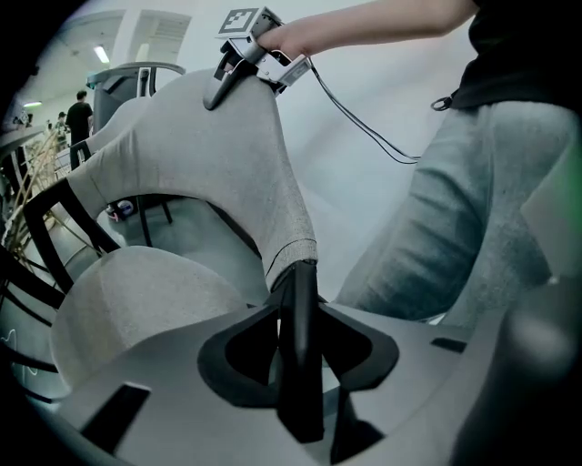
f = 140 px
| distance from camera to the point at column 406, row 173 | 30 centimetres |
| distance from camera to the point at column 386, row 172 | 33 centimetres |
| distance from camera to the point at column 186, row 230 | 80 centimetres |
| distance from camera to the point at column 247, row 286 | 72 centimetres |
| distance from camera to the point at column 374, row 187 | 37 centimetres |
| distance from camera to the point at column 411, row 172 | 29 centimetres |
